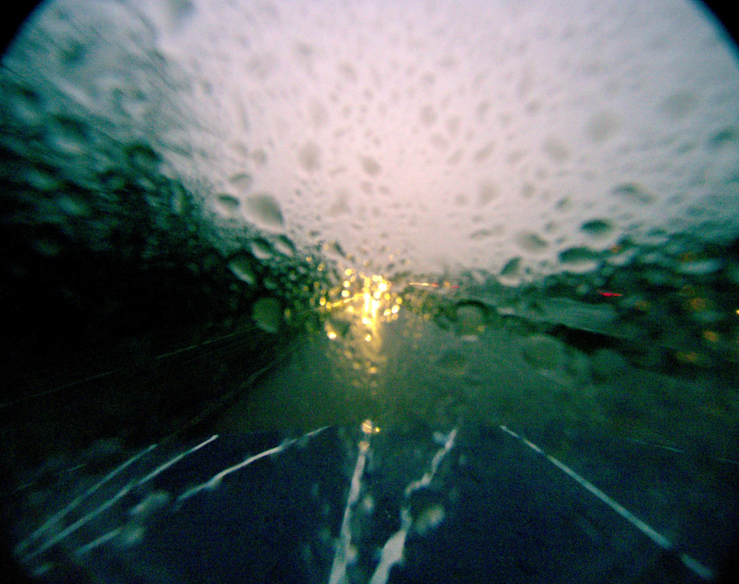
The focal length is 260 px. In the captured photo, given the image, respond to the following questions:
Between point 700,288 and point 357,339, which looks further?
point 700,288

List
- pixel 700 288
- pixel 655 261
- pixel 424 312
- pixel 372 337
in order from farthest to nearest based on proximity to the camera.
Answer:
pixel 655 261 → pixel 700 288 → pixel 424 312 → pixel 372 337

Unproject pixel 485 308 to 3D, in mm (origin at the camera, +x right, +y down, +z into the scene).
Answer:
(7333, 881, 16566)

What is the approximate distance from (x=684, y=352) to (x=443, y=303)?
21.0 metres

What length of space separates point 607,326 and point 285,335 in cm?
1370

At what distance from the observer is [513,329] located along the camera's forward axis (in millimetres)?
11140

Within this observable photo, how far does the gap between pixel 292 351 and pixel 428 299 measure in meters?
31.8

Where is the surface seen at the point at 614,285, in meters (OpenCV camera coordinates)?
(44.54, -1.81, 47.38)

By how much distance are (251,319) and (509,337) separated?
14247 mm

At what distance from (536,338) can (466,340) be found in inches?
93.4

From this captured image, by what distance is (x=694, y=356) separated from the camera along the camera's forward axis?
21.4 ft

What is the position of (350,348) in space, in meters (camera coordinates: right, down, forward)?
(-0.62, 1.61, 7.75)

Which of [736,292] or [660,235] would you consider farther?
[660,235]

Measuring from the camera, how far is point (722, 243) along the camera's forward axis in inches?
1253

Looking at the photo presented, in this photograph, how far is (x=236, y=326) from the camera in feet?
45.2

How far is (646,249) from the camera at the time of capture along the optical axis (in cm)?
4790

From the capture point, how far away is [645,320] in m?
12.4

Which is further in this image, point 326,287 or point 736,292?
point 326,287

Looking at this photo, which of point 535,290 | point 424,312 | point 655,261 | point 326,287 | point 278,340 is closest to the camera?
point 278,340

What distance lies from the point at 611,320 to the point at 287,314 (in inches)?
806

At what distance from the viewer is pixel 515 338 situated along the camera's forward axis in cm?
960

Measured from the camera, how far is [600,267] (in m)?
53.1

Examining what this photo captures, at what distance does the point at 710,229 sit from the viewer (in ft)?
120
